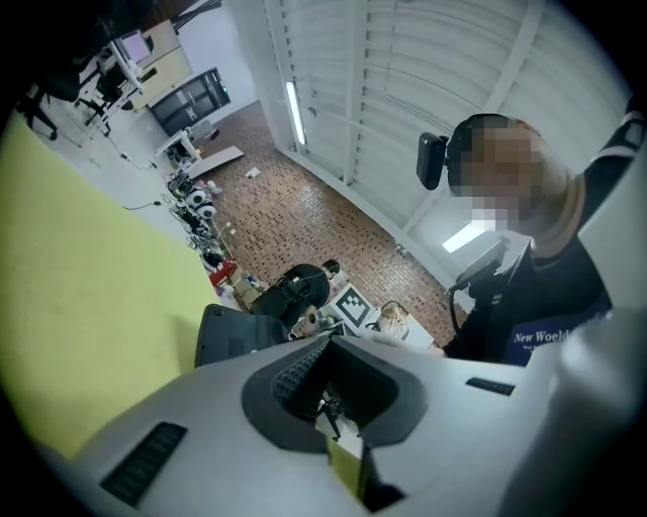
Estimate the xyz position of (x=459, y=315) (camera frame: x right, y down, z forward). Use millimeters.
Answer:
(2310, 972, 2084)

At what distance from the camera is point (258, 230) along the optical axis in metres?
2.733

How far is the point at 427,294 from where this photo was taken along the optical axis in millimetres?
2244

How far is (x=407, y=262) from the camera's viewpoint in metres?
2.434

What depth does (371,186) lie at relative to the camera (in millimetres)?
2725

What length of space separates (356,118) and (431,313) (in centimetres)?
323.9

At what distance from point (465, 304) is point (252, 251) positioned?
156.65 inches

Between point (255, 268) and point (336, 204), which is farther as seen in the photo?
point (336, 204)

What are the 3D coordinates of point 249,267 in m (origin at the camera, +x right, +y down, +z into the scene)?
(-1.363, 0.126, 2.517)

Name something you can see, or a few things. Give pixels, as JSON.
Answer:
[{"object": "calculator", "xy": [238, 332]}]

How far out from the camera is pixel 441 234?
217.1cm

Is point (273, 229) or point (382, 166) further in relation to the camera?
point (273, 229)

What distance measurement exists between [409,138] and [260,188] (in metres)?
2.996

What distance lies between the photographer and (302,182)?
10.120 ft

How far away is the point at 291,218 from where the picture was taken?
278.6 centimetres

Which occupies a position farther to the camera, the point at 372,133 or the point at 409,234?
the point at 409,234

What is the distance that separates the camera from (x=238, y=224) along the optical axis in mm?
2800

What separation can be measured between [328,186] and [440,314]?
3207 mm
